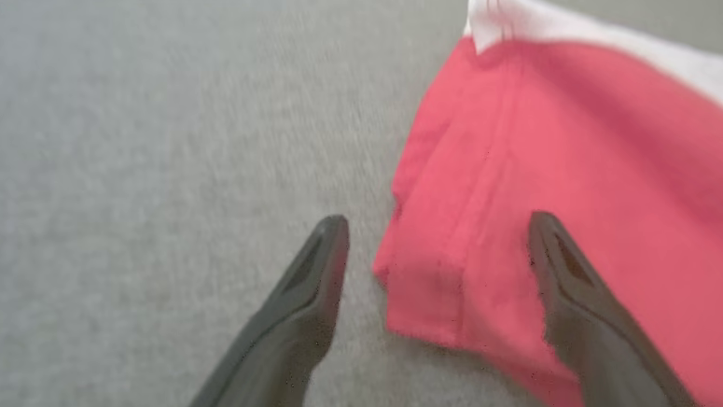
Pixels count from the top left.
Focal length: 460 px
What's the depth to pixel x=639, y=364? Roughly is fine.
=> About 6 cm.
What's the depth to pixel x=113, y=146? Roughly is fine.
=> About 17 cm.
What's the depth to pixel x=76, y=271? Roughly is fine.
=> About 14 cm.
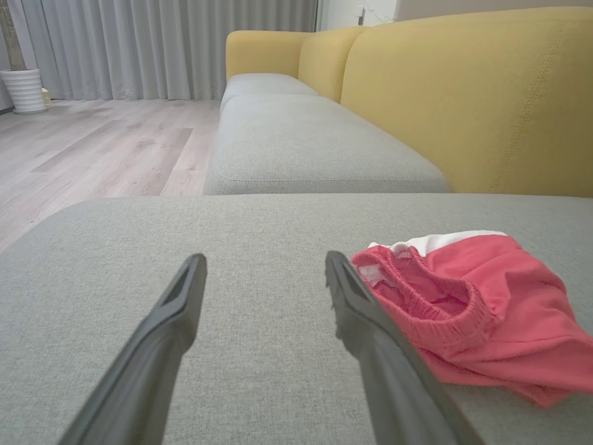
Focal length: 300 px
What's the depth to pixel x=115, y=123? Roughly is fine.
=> About 234 cm.
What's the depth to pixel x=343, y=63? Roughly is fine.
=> About 160 cm.
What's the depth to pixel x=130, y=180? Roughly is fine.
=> About 139 cm.
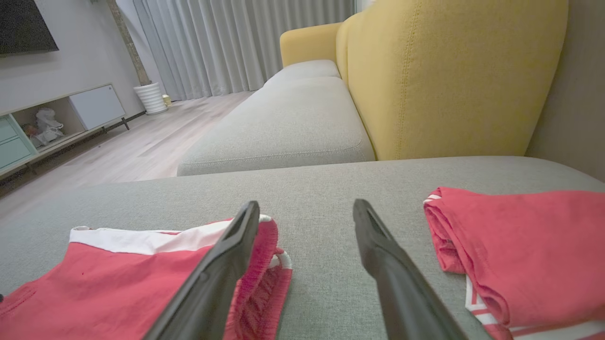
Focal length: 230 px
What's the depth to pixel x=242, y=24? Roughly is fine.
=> About 320 cm.
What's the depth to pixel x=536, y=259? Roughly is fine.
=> About 18 cm.
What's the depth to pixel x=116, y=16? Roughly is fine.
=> About 262 cm.
